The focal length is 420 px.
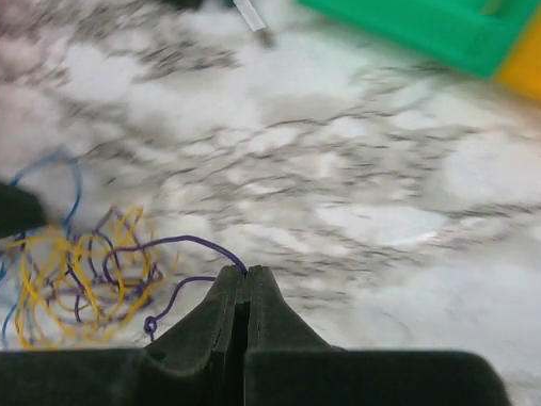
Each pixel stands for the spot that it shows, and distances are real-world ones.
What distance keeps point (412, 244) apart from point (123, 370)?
23.6cm

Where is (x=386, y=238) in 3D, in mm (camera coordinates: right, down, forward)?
(69, 21, 250)

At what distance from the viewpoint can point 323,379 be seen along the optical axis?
0.032 meters

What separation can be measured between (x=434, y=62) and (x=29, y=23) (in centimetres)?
28.3

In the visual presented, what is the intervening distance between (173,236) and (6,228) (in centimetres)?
9.4

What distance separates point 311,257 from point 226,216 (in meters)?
0.059

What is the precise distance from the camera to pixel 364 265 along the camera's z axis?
25.0 centimetres

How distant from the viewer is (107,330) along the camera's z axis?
268 millimetres

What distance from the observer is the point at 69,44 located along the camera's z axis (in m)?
0.298

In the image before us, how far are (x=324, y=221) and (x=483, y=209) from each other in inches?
3.63

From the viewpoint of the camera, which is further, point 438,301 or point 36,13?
point 36,13

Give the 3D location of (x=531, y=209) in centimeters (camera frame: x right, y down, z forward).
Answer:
(15.0, 0.4, 24.0)

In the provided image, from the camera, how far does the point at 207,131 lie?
0.275 m

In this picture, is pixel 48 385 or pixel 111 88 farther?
pixel 111 88

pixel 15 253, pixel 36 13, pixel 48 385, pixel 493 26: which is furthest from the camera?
pixel 36 13

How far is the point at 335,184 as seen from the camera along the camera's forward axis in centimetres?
25.8

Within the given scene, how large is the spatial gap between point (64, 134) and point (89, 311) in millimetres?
123

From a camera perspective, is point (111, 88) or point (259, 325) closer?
point (259, 325)

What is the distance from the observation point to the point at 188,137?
10.87 inches

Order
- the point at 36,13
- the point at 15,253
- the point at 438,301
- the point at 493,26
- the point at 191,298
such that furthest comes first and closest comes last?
1. the point at 36,13
2. the point at 15,253
3. the point at 191,298
4. the point at 438,301
5. the point at 493,26

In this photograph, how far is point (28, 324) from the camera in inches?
10.90

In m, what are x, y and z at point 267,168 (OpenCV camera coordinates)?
(-0.002, -0.021, 0.266)

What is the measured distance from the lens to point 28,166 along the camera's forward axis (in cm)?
29.1
